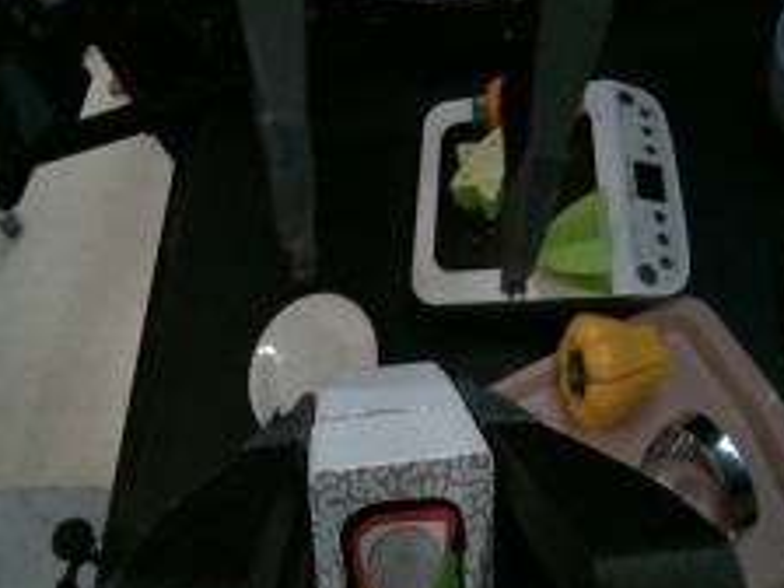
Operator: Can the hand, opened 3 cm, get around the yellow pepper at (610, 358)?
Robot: nope
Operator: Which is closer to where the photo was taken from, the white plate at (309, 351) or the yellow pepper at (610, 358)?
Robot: the yellow pepper
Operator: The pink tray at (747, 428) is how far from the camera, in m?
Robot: 0.326 m
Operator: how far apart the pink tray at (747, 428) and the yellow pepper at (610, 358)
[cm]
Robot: 9.0 cm
